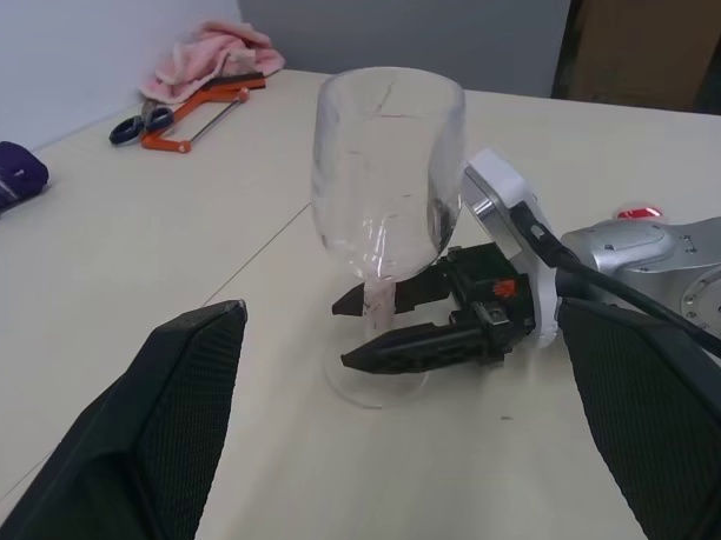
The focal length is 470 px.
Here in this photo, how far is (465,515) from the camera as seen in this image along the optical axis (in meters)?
0.228

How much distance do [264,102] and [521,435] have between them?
58.8 centimetres

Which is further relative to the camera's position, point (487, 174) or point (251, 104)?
point (251, 104)

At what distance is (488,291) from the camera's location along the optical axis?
261mm

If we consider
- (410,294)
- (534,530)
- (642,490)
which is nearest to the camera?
(642,490)

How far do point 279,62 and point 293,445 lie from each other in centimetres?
72.7

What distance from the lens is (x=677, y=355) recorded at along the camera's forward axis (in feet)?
0.224

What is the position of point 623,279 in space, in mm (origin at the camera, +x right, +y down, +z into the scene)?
(137, 5, 239)

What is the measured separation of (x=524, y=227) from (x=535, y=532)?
0.485 ft

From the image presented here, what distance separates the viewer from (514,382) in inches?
11.12

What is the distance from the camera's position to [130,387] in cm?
6.5

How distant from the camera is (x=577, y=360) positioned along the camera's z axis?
3.78 inches

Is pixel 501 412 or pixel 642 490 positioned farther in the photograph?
pixel 501 412

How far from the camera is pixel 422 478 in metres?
0.244

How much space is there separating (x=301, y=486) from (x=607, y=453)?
19.7cm

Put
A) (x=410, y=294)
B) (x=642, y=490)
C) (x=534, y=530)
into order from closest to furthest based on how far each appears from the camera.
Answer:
(x=642, y=490)
(x=534, y=530)
(x=410, y=294)

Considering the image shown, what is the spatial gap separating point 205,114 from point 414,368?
53.7 cm

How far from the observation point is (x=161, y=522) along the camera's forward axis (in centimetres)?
6.4

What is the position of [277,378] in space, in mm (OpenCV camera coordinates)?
(-54, 70, 300)

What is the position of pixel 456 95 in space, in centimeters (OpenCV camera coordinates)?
(4.1, -7.5, 20.0)

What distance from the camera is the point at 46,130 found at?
1.981 feet

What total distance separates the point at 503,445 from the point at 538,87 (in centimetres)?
68.0

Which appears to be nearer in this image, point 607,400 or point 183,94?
point 607,400
